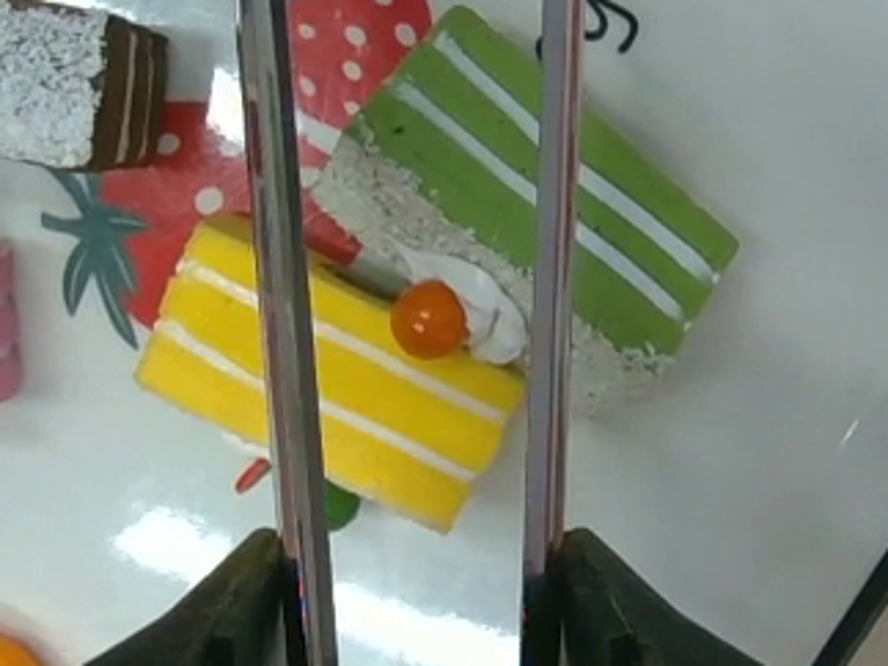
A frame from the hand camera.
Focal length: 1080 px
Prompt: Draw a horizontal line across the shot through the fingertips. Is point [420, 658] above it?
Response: No.

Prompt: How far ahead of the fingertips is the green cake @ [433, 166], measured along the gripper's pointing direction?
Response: Approximately 5.9 cm.

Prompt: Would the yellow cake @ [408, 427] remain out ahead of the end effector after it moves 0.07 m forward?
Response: no

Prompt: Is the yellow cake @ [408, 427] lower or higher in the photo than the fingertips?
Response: Higher.

